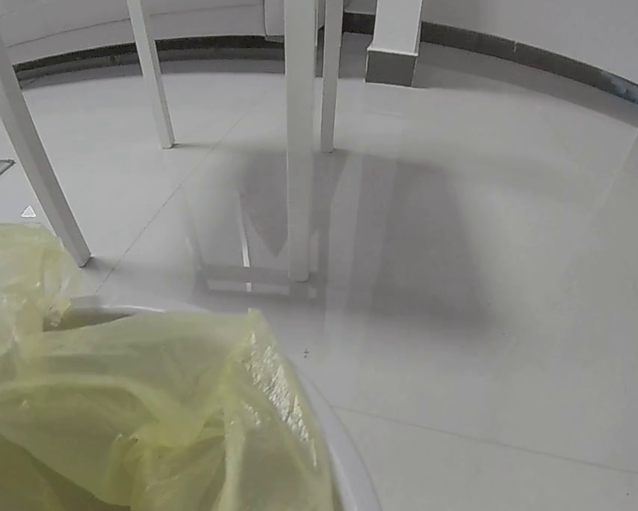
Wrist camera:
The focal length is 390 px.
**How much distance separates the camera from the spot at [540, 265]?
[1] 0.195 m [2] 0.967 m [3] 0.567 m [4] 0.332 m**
3

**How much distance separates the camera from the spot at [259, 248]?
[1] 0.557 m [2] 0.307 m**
1

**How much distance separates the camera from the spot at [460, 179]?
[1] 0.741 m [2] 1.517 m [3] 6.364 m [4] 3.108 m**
1

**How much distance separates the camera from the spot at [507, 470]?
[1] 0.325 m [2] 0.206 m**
1

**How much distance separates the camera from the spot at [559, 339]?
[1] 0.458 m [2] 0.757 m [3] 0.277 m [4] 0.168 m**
1

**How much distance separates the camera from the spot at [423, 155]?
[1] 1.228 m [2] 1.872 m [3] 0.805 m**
3

